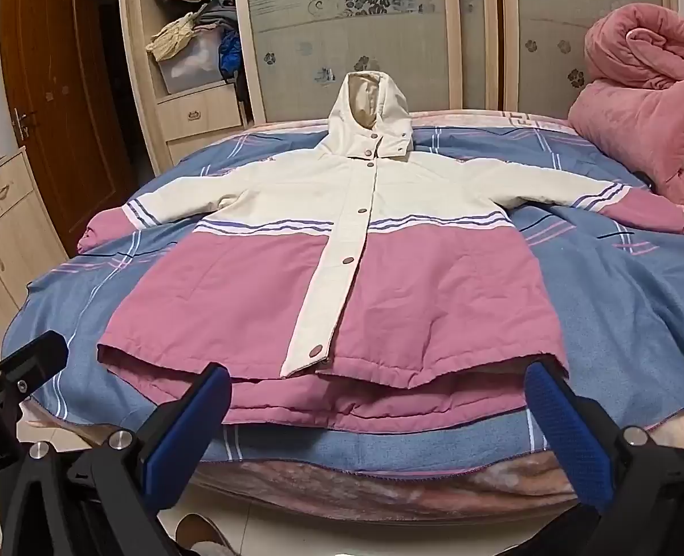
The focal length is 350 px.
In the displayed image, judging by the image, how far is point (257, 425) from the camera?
0.33 m

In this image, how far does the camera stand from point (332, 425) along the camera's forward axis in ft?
1.04

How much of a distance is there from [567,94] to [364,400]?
1.39m

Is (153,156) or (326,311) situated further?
(153,156)

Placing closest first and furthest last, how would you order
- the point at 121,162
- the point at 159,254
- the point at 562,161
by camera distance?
the point at 159,254 → the point at 562,161 → the point at 121,162

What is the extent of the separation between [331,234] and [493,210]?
255 millimetres

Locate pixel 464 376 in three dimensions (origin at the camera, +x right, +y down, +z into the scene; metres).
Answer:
(0.116, 0.097, 0.315)

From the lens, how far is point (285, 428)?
32.2 cm

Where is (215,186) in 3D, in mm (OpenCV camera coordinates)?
(-246, -172, 630)

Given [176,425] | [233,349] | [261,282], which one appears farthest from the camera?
[261,282]

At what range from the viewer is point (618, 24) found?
503 millimetres

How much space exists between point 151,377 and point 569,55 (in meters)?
1.55

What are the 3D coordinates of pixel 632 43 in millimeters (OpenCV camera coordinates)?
(731, -605, 506)

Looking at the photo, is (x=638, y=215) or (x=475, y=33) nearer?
(x=638, y=215)

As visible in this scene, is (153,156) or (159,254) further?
(153,156)

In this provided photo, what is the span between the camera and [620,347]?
293 millimetres

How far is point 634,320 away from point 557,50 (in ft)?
3.90

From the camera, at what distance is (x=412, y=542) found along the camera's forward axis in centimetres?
60.4

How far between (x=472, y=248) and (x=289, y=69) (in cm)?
111.2

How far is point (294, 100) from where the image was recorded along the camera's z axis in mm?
1235

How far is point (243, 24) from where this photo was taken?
40.80 inches

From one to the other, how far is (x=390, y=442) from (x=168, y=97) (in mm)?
1633

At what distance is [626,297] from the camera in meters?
0.33
